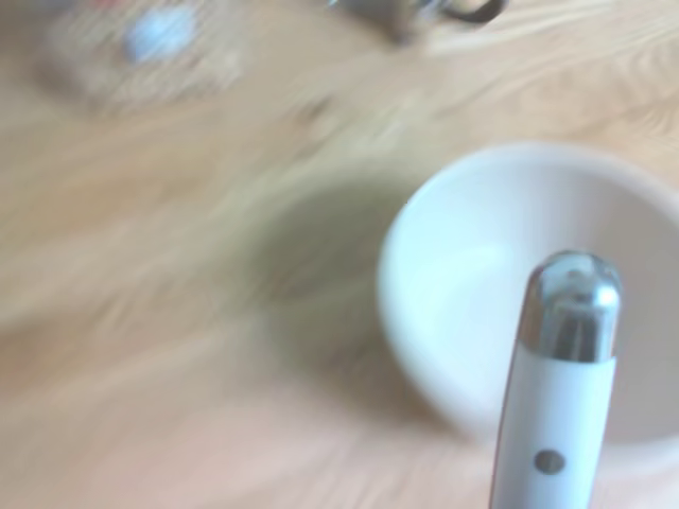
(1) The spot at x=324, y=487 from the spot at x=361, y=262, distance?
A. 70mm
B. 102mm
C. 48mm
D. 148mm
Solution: D.
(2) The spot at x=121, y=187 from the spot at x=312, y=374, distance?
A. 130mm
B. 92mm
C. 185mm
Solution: C.
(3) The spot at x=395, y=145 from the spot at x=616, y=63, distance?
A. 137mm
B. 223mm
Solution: B.
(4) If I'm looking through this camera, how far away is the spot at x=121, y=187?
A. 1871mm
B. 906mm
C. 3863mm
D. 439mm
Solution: D.
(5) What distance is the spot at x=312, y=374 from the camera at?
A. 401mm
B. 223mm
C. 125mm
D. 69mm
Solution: A.
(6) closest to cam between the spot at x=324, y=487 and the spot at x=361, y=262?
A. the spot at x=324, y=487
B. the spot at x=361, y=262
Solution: A.
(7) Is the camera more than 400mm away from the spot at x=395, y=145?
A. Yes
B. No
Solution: A.
